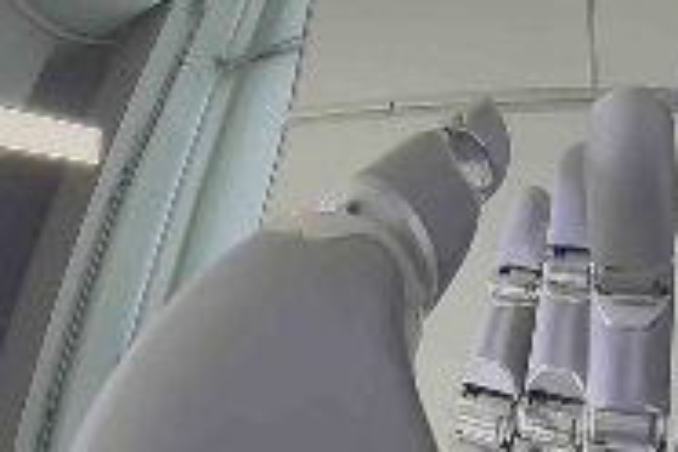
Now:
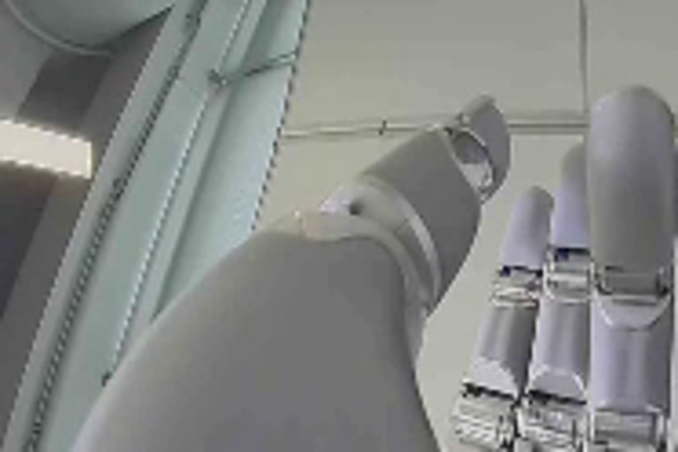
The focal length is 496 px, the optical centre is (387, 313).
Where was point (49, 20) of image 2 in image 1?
[54, 10]
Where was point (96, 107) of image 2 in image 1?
[104, 95]
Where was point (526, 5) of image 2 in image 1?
out of view
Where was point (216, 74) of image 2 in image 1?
[223, 59]
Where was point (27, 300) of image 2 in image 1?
[38, 289]
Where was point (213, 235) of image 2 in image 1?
[222, 220]
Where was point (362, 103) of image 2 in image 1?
[370, 84]
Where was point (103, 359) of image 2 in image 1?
[115, 344]
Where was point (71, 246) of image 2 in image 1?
[81, 234]
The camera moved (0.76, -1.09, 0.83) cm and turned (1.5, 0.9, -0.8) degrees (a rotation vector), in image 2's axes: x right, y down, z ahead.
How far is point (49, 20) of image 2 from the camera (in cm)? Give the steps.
In image 1: (54, 10)
Lens distortion: too large to triangulate
Depth by eye ≈ 147.0 cm
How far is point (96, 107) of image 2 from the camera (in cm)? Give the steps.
In image 1: (104, 95)
Lens distortion: too large to triangulate
Depth by eye ≈ 166.7 cm
